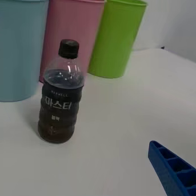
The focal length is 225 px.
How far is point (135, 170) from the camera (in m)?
0.368
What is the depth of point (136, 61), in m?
0.860
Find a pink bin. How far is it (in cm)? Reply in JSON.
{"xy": [71, 29], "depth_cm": 51.4}
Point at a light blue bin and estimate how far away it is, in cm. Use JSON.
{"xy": [6, 40], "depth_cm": 43.1}
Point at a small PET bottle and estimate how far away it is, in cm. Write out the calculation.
Location: (61, 94)
Edge pixels: (41, 89), (81, 93)
Span in pixels = sqrt((81 - 41)^2 + (93 - 89)^2) = 40 px
Actual span ≈ 6.6 cm
Distance from the camera = focal length * actual span / span in pixels = 225 * 6.6 / 40 = 37.1 cm
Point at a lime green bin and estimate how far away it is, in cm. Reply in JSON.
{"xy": [116, 35], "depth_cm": 62.0}
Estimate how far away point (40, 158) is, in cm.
36.9
